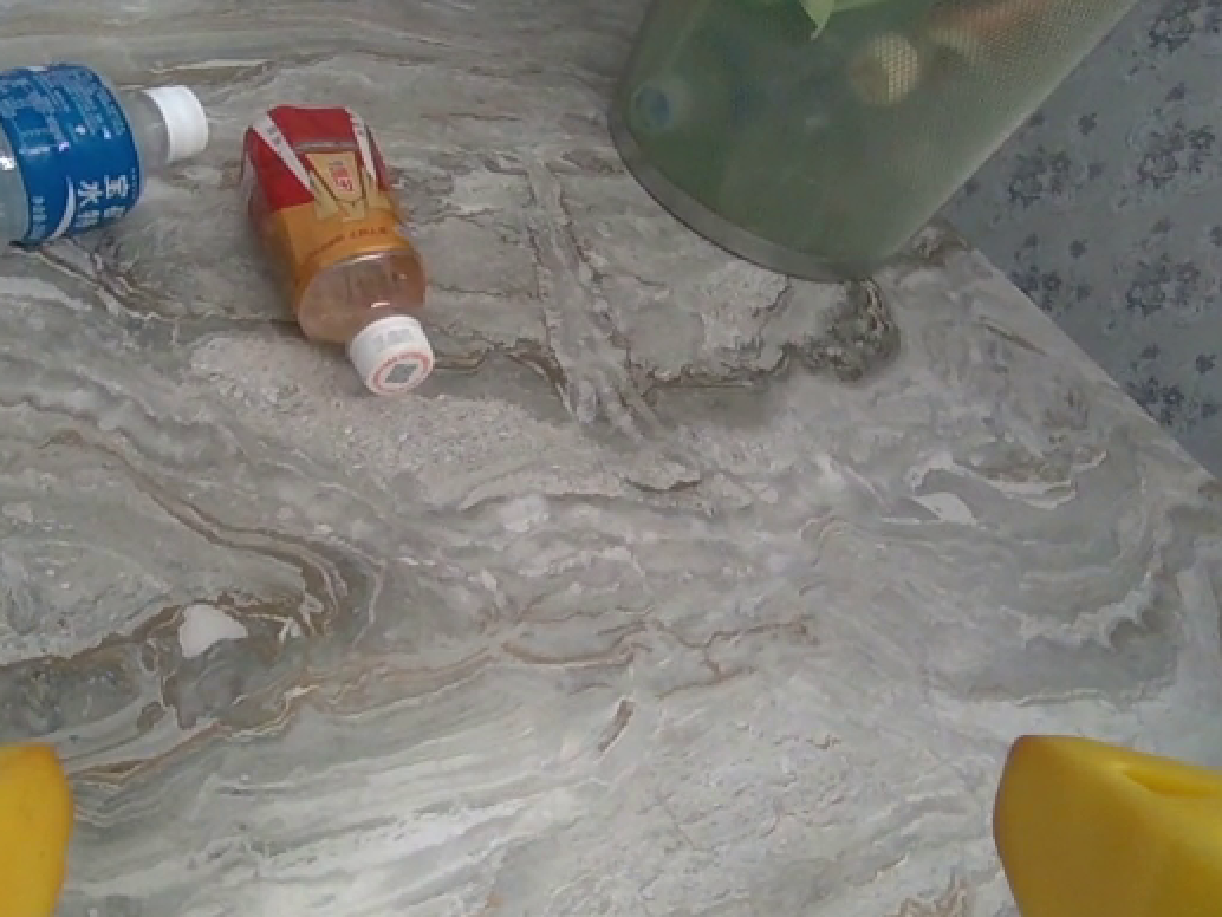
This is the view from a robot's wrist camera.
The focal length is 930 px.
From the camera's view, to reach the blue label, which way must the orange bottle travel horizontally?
left
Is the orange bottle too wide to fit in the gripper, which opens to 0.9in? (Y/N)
Y
